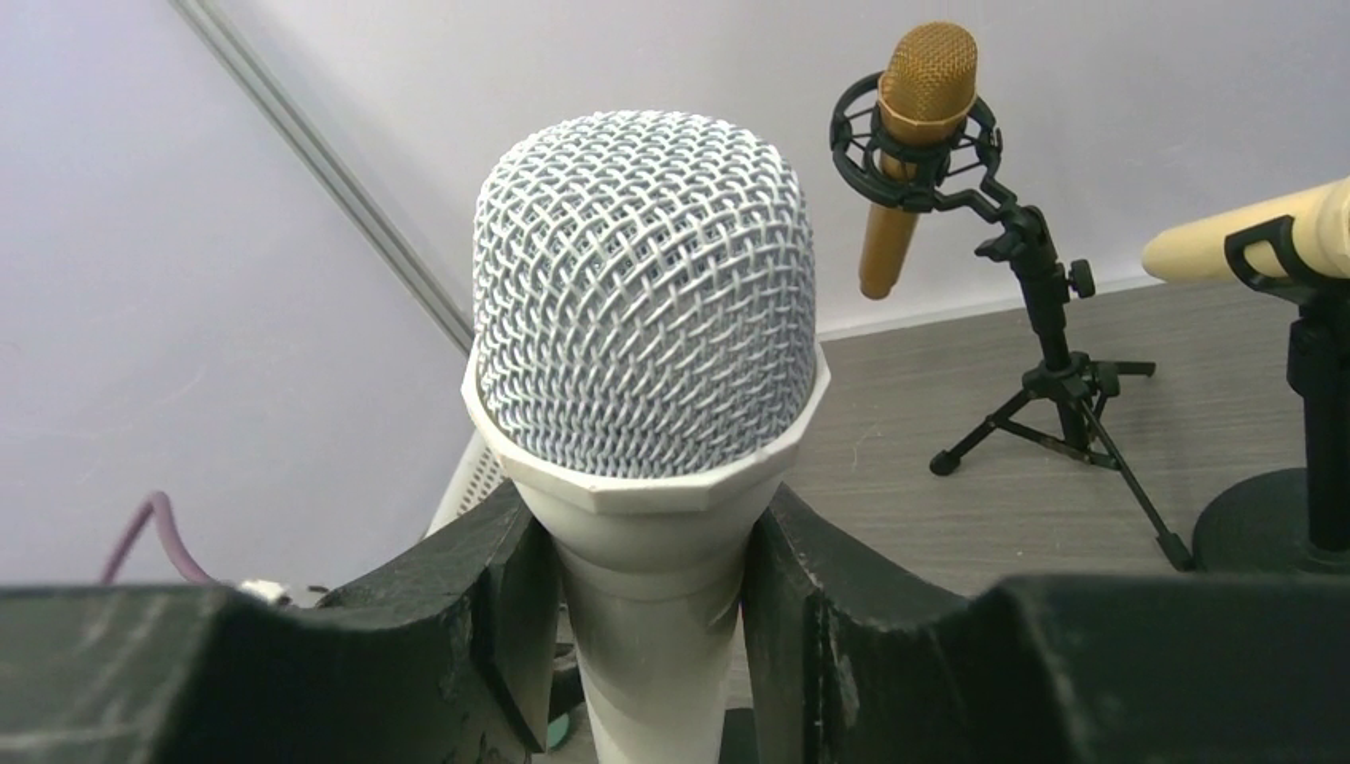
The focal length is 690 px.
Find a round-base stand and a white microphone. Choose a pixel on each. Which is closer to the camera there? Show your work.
Round-base stand: at (1248, 540), depth: about 36.0 cm
White microphone: at (648, 374), depth: about 7.6 cm
Depths: 7.6 < 36.0
Closer to the camera: white microphone
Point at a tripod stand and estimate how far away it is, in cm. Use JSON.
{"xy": [1070, 381], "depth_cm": 40.9}
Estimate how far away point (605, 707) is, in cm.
13.5
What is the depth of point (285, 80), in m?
0.83
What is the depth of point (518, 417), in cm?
8.4
